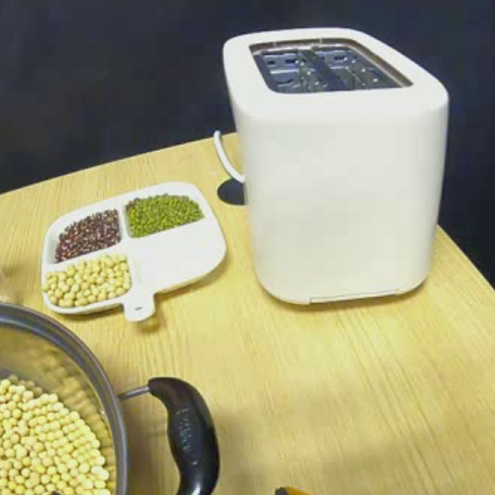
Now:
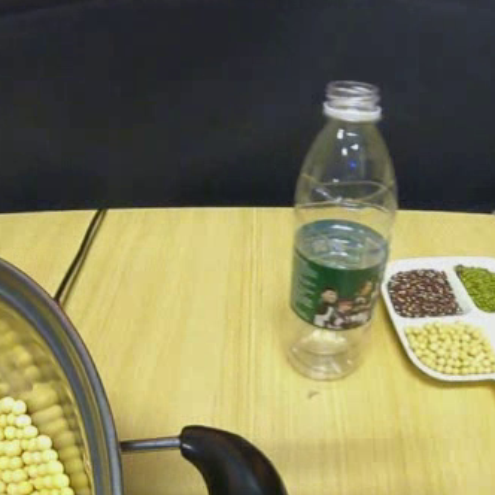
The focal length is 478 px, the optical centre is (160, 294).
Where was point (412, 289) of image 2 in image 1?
[79, 235]
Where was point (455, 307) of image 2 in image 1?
[112, 241]
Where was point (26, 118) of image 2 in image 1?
out of view
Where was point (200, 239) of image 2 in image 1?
out of view
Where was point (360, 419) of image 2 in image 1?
hidden
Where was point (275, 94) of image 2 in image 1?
out of view
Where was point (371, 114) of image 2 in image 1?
out of view
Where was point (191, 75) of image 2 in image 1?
out of view
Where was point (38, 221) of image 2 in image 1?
out of view
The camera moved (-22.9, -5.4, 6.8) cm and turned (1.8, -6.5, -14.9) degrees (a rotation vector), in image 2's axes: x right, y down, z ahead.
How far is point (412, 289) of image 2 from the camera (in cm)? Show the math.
In image 1: (79, 235)
Lens distortion: too large to triangulate
Estimated depth ≈ 37.4 cm
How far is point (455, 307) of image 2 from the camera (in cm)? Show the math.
In image 1: (112, 241)
Lens distortion: too large to triangulate
Estimated depth ≈ 34.4 cm
